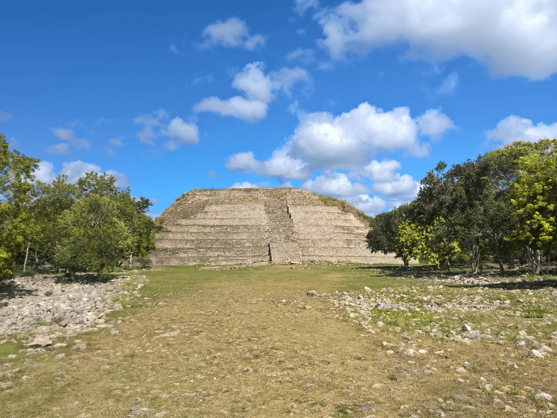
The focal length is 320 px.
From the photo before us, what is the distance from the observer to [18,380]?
8805mm

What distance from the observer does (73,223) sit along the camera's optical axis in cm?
3300

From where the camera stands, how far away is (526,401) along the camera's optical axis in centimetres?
648

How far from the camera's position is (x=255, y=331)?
13297 millimetres

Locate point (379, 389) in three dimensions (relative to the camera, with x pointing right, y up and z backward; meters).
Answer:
(2.45, -4.37, -7.76)

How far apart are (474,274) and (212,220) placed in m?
58.9

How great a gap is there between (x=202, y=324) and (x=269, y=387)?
720 cm

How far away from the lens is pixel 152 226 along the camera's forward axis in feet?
172

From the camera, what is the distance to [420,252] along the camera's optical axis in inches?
1411

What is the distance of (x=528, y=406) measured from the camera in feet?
20.7

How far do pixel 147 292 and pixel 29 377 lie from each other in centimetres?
1529

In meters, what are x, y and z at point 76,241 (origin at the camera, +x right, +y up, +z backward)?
(-19.44, -3.17, -30.94)

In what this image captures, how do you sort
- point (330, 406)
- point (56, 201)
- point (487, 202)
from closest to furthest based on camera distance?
point (330, 406), point (487, 202), point (56, 201)

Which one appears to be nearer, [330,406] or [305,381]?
[330,406]

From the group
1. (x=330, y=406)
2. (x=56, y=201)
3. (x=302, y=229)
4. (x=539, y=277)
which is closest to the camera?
(x=330, y=406)

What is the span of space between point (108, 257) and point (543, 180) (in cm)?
3701

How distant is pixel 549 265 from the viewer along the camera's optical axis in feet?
147

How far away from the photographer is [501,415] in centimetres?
610

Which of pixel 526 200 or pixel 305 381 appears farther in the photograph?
pixel 526 200

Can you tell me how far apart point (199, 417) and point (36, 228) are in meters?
22.2

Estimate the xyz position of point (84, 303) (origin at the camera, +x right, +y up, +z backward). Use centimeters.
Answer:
(-1090, -529, -1803)

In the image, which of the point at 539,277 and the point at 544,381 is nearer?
the point at 544,381

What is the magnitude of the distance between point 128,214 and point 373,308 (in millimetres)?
38223
